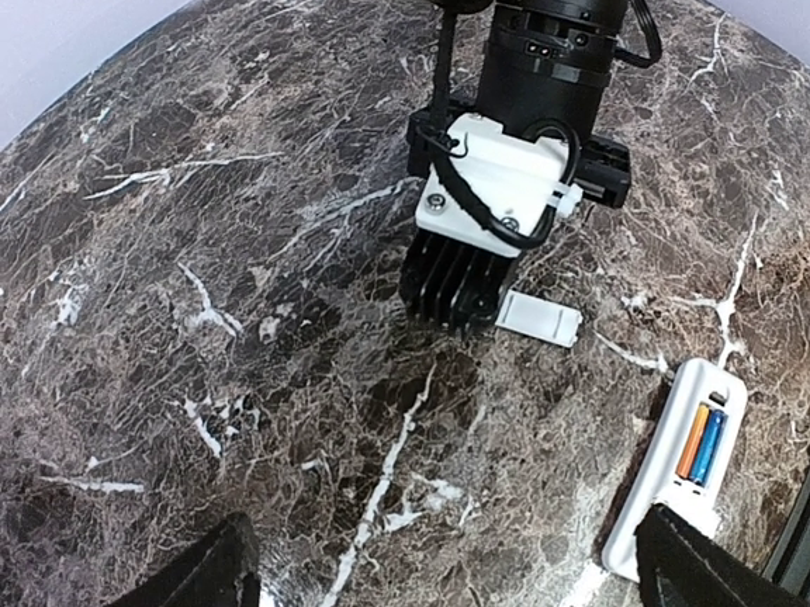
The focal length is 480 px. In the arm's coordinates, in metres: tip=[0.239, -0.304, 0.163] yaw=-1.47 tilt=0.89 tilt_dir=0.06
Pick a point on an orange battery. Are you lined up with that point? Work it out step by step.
Orange battery: pixel (689, 455)
Where the gripper would land if lowered straight down: (431, 524)
Error right in the image ≈ 0.138 m
Error up in the image ≈ 0.025 m
Image right, in the arm's axes = (cos(yaw), sin(yaw)) = (cos(-1.47), sin(-1.47)) = (0.101, -0.995)
Image up, in the arm's axes = (-sin(yaw), cos(yaw)) = (0.995, 0.101)
Move = error right × image right + error up × image up = 0.138 × (0.101, -0.995) + 0.025 × (0.995, 0.101) = (0.039, -0.135) m
New position = tip + move = (0.239, -0.304) + (0.039, -0.135) = (0.278, -0.439) m
Length of the move = √(0.039² + (-0.135)²) = 0.141 m
Lined up (within 0.02 m)? 0.141 ≥ 0.02, so no
